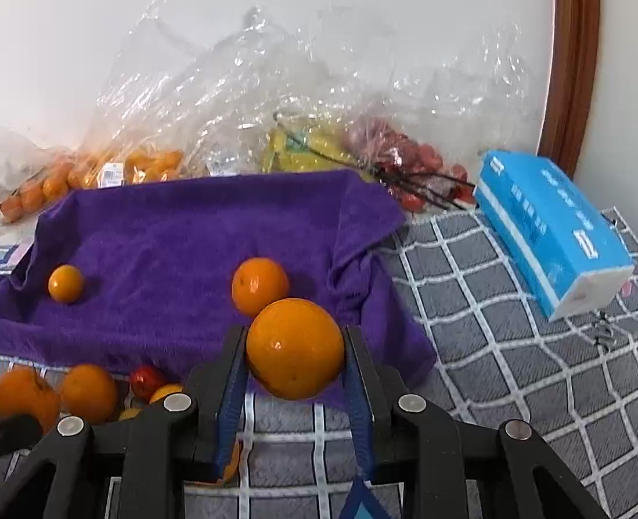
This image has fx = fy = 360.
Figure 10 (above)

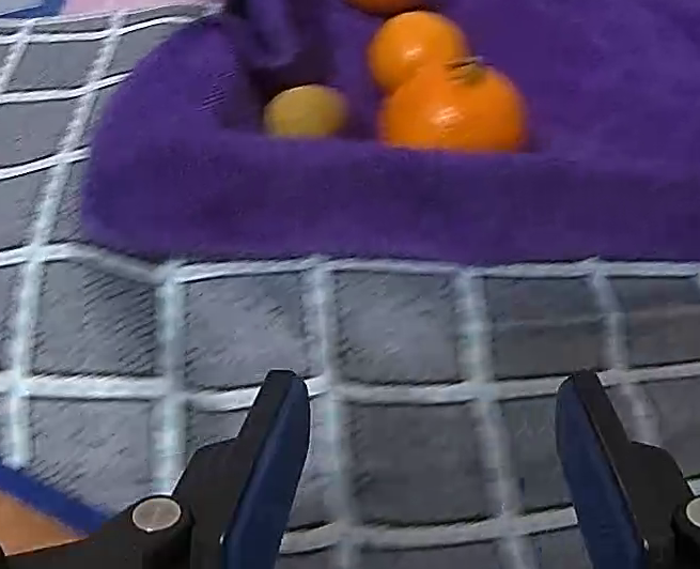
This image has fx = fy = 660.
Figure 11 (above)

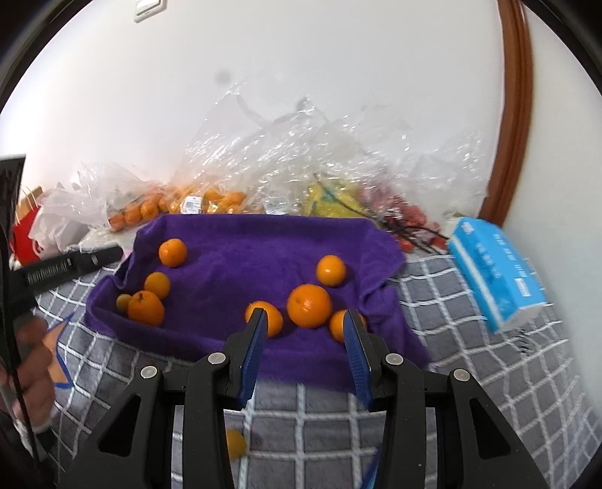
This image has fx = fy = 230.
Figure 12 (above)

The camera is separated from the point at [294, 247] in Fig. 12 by 31.6 centimeters.
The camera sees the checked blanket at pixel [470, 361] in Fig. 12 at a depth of 17.0 centimeters.
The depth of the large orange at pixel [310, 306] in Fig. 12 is 20.5 centimeters.
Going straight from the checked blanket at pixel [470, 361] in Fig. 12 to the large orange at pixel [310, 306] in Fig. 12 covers 17.4 centimeters.
